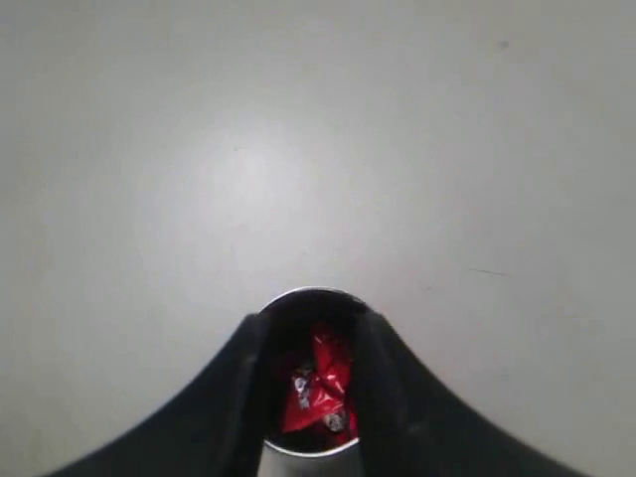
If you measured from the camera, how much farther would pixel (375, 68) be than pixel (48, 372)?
by 8 cm
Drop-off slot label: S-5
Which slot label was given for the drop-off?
The drop-off slot label is S-5.
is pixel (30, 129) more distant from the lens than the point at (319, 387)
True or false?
true
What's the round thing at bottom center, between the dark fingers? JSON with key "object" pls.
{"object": "round container"}
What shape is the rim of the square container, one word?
Round
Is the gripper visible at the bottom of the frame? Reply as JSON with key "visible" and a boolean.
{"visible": true}
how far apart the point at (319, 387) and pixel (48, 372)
It comes to 18 cm.
